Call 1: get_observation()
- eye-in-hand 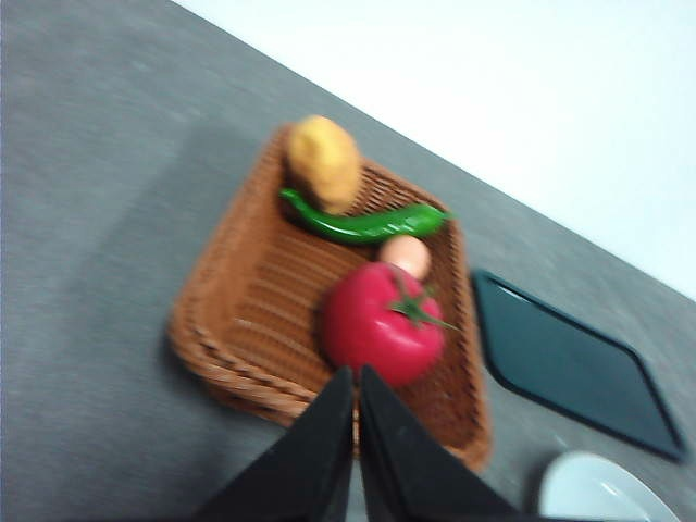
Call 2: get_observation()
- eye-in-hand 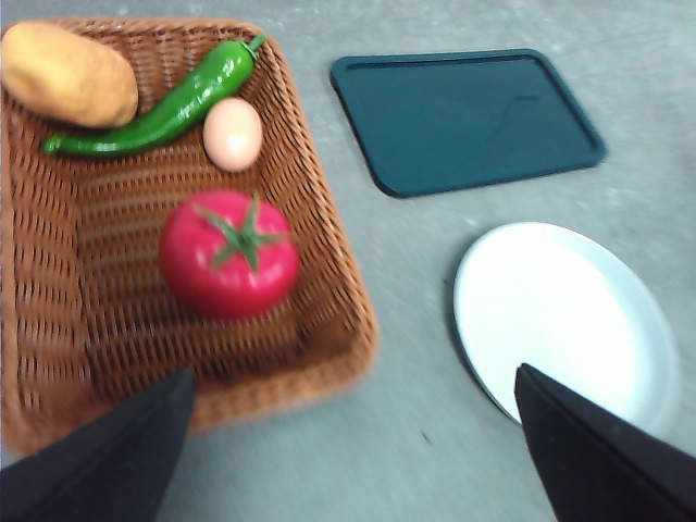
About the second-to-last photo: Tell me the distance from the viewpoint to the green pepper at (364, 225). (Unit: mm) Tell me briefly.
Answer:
About 438 millimetres.
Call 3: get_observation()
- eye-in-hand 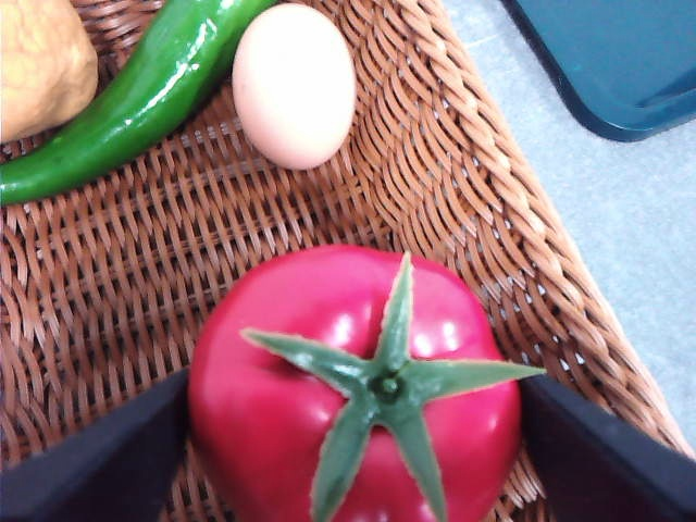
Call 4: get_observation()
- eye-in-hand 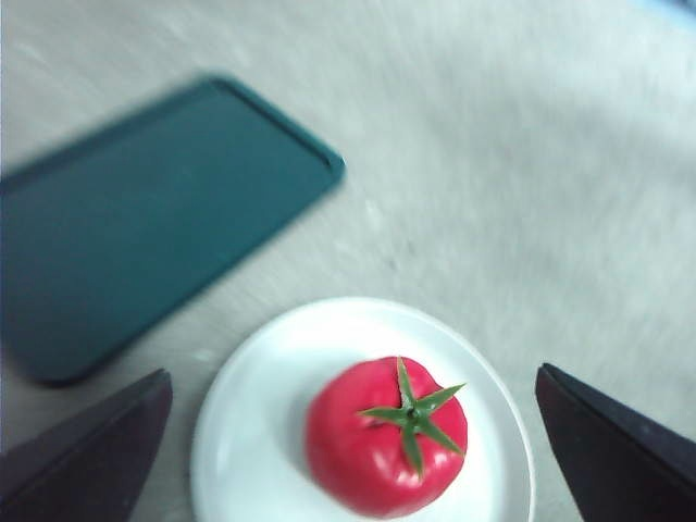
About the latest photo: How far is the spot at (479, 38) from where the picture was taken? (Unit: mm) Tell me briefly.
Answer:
I'd say 587 millimetres.
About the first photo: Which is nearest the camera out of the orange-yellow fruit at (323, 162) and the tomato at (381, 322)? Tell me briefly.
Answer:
The closer one is the tomato.
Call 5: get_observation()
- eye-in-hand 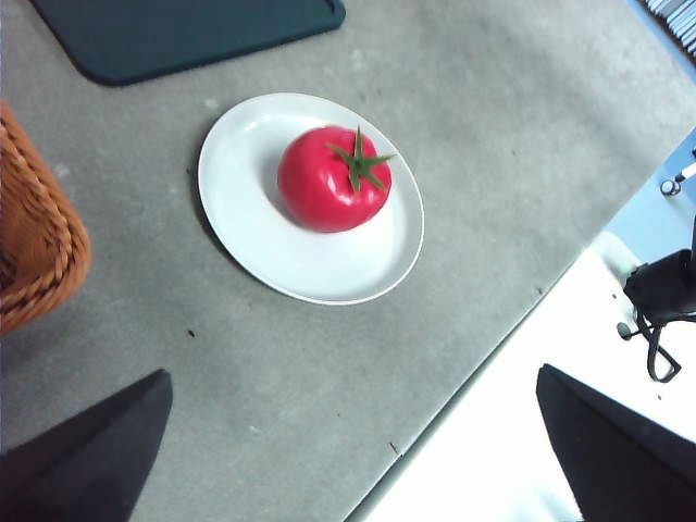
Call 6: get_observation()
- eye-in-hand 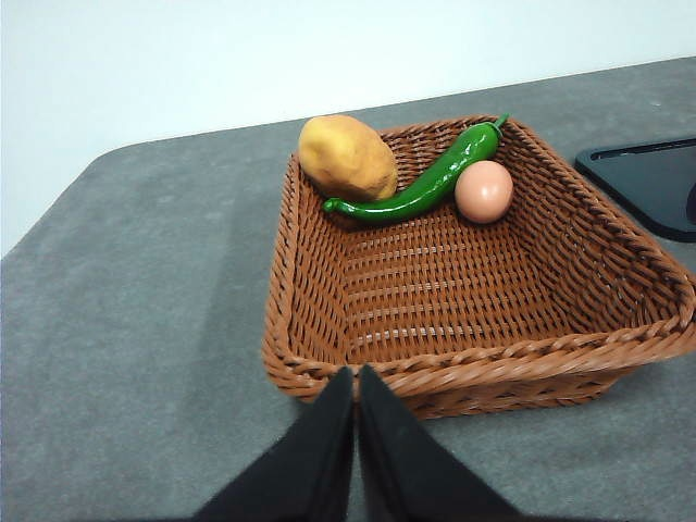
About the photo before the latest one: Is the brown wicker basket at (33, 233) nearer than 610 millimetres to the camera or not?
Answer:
Yes
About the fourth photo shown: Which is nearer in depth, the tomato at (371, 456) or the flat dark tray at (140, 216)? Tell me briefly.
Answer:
the tomato
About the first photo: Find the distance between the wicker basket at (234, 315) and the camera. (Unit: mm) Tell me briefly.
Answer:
326 millimetres from the camera.
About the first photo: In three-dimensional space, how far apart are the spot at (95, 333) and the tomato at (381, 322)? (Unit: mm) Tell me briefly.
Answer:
~163 millimetres
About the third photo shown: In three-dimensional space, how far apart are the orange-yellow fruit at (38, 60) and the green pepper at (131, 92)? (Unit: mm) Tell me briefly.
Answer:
Approximately 32 millimetres.
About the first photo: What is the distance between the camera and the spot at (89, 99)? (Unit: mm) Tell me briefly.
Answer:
Looks like 417 millimetres.
